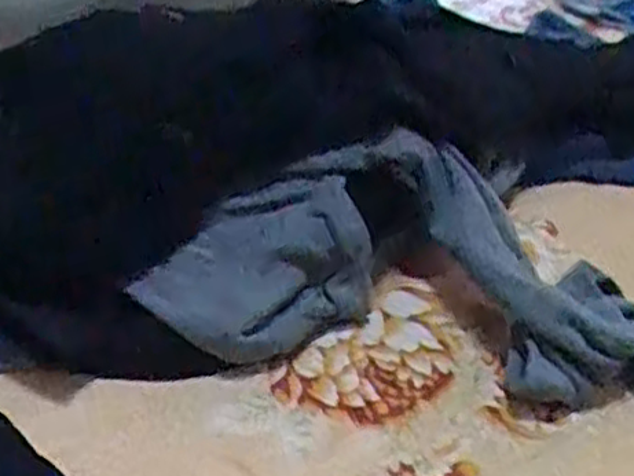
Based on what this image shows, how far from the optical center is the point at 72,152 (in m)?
0.757

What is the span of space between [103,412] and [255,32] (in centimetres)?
38.2

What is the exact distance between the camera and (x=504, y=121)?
0.927 metres

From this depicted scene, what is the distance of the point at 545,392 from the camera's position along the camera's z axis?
70.3 centimetres

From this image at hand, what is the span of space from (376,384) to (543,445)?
0.446 ft

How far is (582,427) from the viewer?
0.693 meters

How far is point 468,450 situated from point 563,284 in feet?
0.595

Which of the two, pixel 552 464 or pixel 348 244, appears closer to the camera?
pixel 552 464

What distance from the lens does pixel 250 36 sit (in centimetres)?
82.2

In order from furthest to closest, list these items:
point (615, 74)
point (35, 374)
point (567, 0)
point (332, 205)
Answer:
point (567, 0), point (615, 74), point (332, 205), point (35, 374)

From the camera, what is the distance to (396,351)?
2.406 feet

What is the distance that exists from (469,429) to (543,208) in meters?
0.298

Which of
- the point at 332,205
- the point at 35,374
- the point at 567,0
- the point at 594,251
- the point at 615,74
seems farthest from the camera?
the point at 567,0

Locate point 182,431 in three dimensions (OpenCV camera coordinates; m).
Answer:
(-0.100, 0.143, 0.645)

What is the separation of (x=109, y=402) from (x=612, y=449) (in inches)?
14.98

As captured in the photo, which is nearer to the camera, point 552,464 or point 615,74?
point 552,464

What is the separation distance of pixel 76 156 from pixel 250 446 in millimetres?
295

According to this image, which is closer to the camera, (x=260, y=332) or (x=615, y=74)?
(x=260, y=332)

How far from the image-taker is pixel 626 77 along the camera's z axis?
1077 millimetres

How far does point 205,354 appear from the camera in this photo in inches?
27.34

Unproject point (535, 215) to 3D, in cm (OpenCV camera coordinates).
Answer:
(21.8, -2.3, 88.5)

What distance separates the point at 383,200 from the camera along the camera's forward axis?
74.3 cm

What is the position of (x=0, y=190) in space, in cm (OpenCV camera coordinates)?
(-26.9, -4.0, 73.4)
